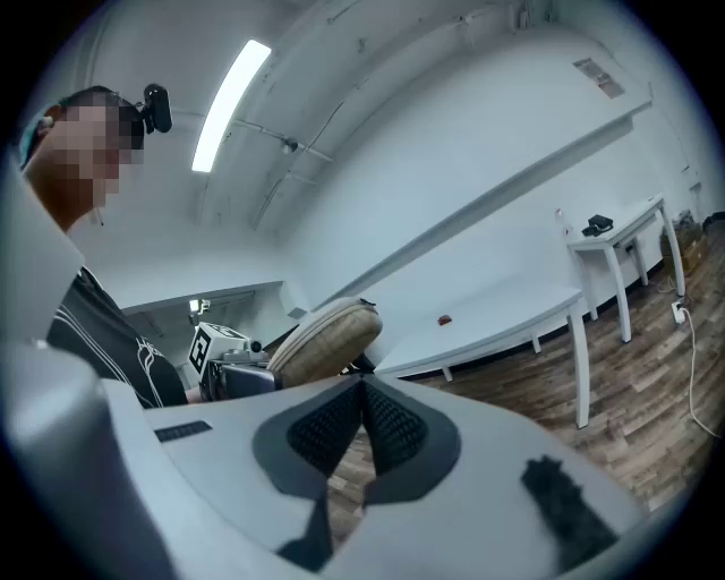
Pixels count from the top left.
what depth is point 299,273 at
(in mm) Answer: 2521 mm
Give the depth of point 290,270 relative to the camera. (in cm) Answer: 261.2 cm
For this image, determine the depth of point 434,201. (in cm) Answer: 135.8 cm
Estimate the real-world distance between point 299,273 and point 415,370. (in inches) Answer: 88.6 in
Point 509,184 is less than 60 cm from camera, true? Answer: No
